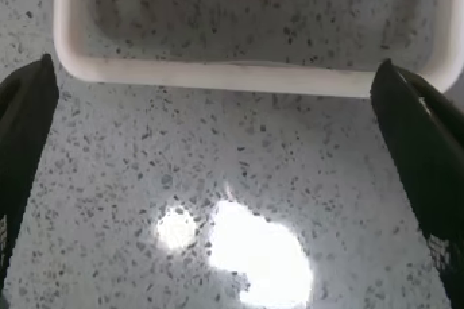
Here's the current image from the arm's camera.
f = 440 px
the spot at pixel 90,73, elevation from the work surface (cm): 4.3
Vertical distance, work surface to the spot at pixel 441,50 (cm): 4.3
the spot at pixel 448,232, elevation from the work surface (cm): 11.1
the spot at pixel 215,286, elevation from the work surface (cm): 0.0
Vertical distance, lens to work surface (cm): 20.3
